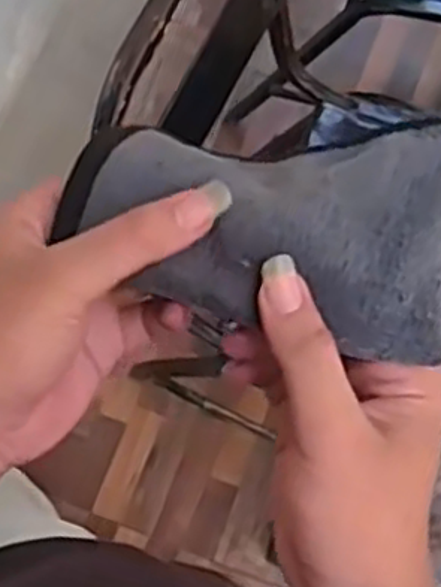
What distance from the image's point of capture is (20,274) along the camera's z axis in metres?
0.339

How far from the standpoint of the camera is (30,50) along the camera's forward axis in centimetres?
153.0

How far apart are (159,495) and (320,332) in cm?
112.7

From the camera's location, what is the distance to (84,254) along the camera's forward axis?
0.335 metres

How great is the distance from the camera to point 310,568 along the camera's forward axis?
0.333 meters

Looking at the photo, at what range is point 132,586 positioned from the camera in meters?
0.454

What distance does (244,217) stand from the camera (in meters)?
0.340

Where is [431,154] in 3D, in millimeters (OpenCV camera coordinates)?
(84, -55, 366)

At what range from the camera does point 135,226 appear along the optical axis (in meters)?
0.337

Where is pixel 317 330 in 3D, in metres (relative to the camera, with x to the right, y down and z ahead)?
(0.035, 0.013, 0.331)

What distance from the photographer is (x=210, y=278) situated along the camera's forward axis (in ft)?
1.128

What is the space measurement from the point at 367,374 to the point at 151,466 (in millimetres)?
1104

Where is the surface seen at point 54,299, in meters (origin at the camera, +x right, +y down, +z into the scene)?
(-0.059, 0.002, 0.333)

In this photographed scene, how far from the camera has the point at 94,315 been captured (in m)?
0.394

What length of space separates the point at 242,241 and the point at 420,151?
0.281 ft

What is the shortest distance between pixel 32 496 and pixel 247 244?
910mm
